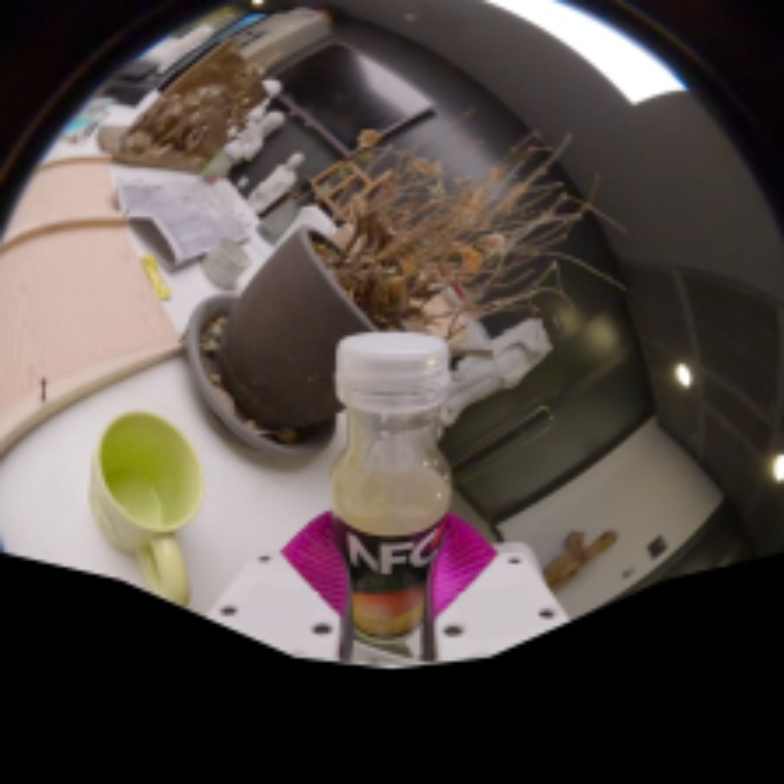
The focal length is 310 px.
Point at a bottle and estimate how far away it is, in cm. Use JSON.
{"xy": [390, 481], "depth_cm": 9.2}
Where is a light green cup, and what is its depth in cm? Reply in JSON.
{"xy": [145, 477], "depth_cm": 16.9}
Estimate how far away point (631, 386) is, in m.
2.742
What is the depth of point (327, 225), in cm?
158.8
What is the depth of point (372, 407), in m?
0.086
